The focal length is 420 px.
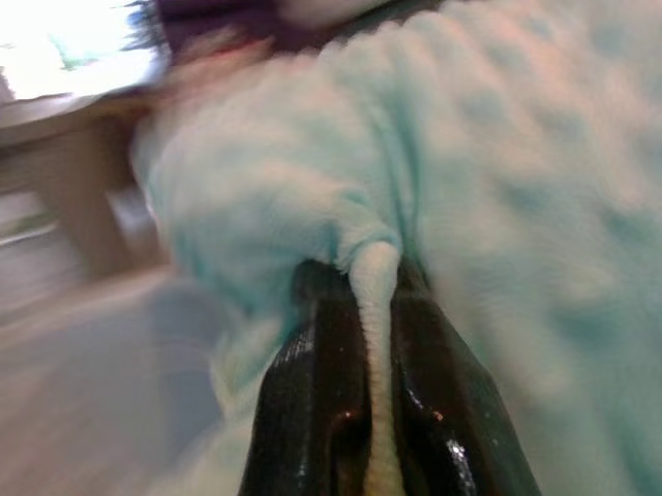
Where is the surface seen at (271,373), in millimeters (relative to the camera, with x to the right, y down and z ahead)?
(-10, 21, 69)

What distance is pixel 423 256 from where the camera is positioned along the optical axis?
0.317ft

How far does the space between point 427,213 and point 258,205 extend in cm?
4.0

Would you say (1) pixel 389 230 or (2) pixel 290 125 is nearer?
(1) pixel 389 230

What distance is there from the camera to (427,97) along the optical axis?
0.378 ft

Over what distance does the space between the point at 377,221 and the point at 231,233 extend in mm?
40

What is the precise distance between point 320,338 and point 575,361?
0.050 metres

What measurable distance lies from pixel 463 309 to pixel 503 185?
1.23 inches

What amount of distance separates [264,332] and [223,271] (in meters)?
0.020

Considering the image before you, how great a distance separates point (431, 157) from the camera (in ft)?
0.350

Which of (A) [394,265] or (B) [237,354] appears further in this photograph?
(B) [237,354]

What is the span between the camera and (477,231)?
0.092m

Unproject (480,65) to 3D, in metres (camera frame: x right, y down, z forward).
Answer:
(0.041, -0.051, 0.118)

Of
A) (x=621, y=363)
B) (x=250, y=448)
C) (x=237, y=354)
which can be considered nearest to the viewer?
(x=250, y=448)

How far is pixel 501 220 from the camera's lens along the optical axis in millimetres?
93

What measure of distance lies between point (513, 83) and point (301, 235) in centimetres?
7.3

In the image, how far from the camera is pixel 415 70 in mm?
120

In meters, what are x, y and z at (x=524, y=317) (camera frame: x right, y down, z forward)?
(0.038, 0.014, 0.084)

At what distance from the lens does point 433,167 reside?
105mm

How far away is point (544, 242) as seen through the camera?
0.089 metres

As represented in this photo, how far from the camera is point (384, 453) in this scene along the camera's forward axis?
0.063 m

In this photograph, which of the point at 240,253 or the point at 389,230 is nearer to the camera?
the point at 389,230

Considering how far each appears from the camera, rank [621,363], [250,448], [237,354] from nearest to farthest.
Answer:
[250,448]
[621,363]
[237,354]
